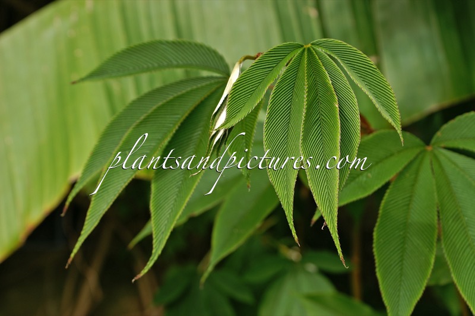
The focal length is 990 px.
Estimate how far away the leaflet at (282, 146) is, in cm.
67.5
